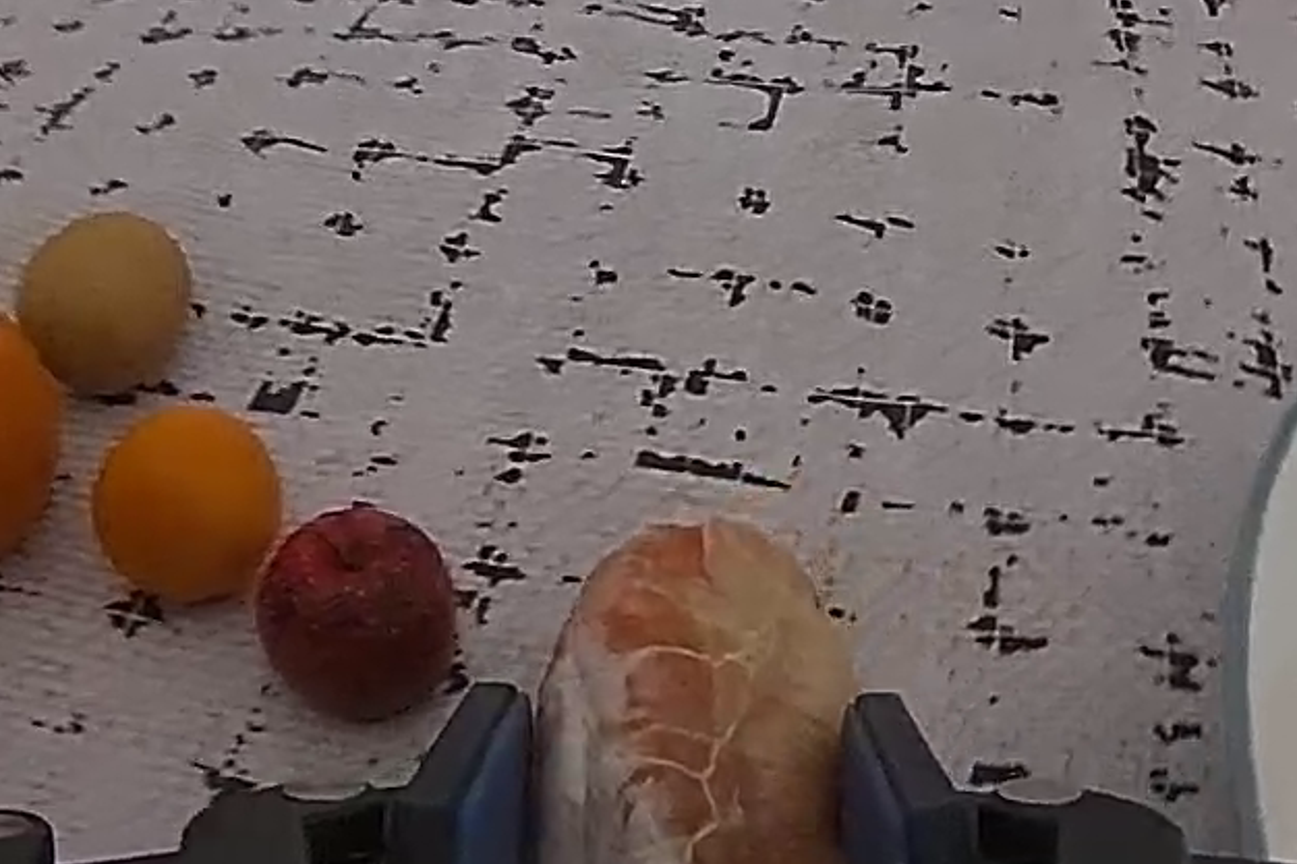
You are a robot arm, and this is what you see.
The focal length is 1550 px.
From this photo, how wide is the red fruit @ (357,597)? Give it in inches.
The red fruit @ (357,597): about 0.9 in.
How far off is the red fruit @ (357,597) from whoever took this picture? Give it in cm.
17.3 cm, roughly.
